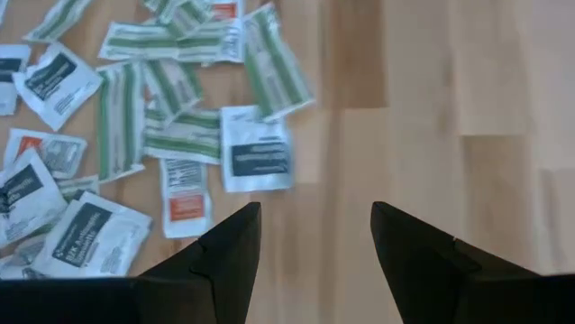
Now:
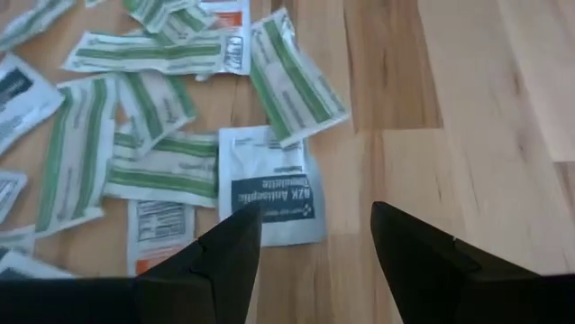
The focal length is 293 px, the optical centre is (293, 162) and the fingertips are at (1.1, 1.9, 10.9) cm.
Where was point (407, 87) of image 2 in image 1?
[365, 75]
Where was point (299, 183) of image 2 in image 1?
[278, 148]
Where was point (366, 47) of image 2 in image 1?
[335, 38]
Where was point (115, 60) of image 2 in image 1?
[138, 48]
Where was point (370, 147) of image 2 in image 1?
[331, 122]
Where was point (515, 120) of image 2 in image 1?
[442, 103]
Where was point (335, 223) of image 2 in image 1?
[302, 175]
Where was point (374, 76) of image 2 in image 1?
[339, 63]
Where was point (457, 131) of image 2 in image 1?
[398, 111]
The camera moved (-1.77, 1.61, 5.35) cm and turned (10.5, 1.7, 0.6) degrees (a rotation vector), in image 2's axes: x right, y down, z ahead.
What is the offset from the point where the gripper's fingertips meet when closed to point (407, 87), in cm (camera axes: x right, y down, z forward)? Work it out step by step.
Match in image 1: (365, 75)
Lens distortion: small
Without the rotation = (365, 75) rotated by (-10.5, -1.7, -0.6) degrees = (353, 131)
Parallax in x = 353 - 407 = -54 px
Pixels from centre = 353 - 293 = 60 px
Depth = (focal length * move right - pixels from centre * move ahead) / parallax = (293 * (-1.77) - 60 * 5.35) / (-54) = (-518.61 - 321) / (-54) = -839.61 / (-54) = 15.5 cm
Right of the camera = (x - centre x) * depth / focal length = (407 - 293) * 15.5 / 293 = 6.0 cm
Down from the camera = (y - centre y) * depth / focal length = (87 - 162) * 15.5 / 293 = -4.0 cm
Offset = (right, down, depth) - fingertips = (6.0, -4.0, 15.5) - (1.1, 1.9, 10.9) = (4.9, -5.9, 4.6) cm
Is that point where the fingertips would close? no
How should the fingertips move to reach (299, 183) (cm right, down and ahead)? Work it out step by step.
Match in image 1: (278, 148)
Lens distortion: small
Without the rotation = (278, 148) rotated by (-10.5, -1.7, -0.6) degrees = (269, 202)
Parallax in x = 269 - 299 = -30 px
Pixels from centre = 269 - 293 = -24 px
Depth = (focal length * move right - pixels from centre * move ahead) / parallax = (293 * (-1.77) - (-24) * 5.35) / (-30) = (-518.61 - (-128.4)) / (-30) = -390.21 / (-30) = 13.0 cm
Right of the camera = (x - centre x) * depth / focal length = (299 - 293) * 13.0 / 293 = 0.3 cm
Down from the camera = (y - centre y) * depth / focal length = (183 - 162) * 13.0 / 293 = 0.9 cm
Offset = (right, down, depth) - fingertips = (0.3, 0.9, 13.0) - (1.1, 1.9, 10.9) = (-0.8, -1.0, 2.1) cm
Is that point where the fingertips would close? no
